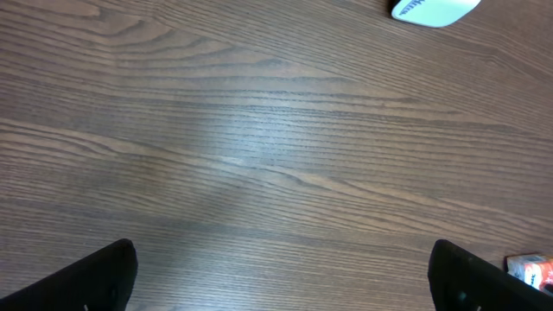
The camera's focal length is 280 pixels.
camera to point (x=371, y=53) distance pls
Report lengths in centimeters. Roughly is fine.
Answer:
Point (x=371, y=53) sits about 34 centimeters away.
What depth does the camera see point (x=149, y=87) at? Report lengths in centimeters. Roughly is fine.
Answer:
Point (x=149, y=87) sits about 28 centimeters away.
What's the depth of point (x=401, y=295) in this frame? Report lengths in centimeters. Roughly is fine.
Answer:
Point (x=401, y=295) sits about 36 centimeters away.
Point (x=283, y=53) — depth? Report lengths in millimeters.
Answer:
The depth is 317 millimeters.
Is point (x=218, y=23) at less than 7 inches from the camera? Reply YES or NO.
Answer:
NO
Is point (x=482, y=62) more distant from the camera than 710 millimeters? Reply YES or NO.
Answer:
NO
